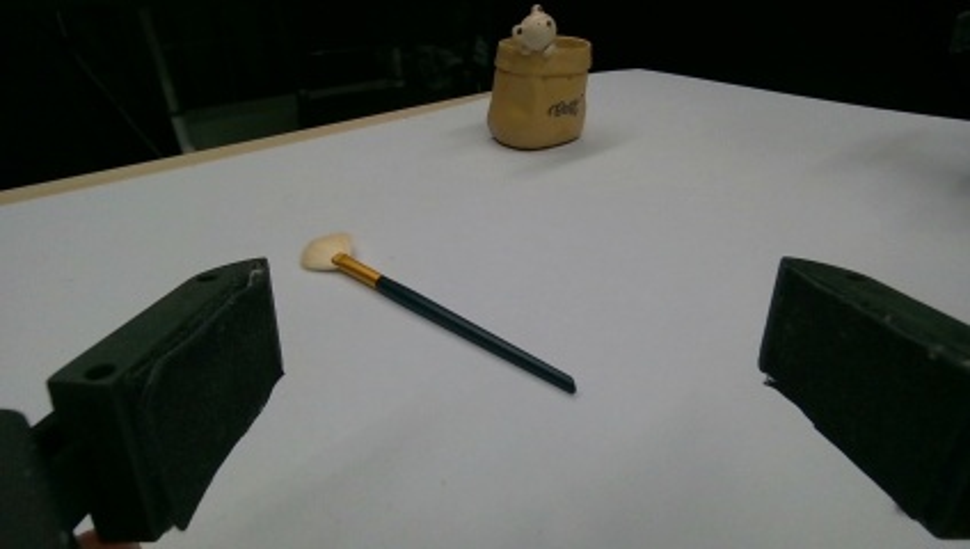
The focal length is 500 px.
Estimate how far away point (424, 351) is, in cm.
20.5
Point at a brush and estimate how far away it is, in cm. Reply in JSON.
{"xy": [442, 314], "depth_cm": 21.9}
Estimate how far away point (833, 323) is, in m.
0.06
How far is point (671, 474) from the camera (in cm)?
15.6
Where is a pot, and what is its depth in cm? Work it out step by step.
Location: (541, 92)
Opposite edges: (494, 74), (587, 84)
Size in the image = √((587 − 494)² + (84 − 74)²) = 94 px
Physical size ≈ 7.6 cm
Depth = focal length × physical size ÷ size in the image = 500 × 7.6 ÷ 94 = 40.4 cm
